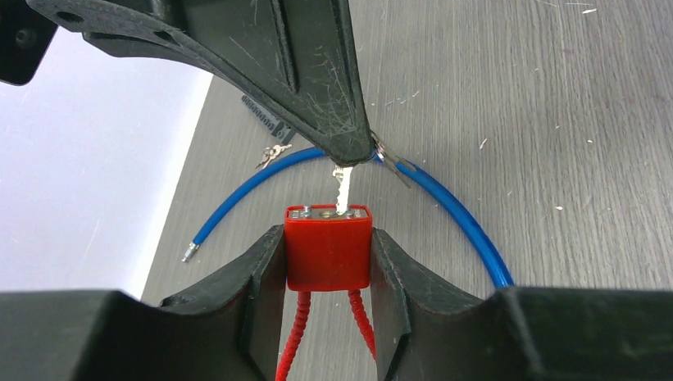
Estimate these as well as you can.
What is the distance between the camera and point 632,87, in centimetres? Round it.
Somewhere near 23 centimetres.
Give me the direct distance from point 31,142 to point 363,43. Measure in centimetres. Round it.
roughly 49 centimetres
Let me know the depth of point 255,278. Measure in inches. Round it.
Looks like 4 inches.
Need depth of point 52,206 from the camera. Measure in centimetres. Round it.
Maybe 51 centimetres.
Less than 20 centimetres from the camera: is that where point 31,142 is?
Nope
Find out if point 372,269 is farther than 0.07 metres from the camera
Yep
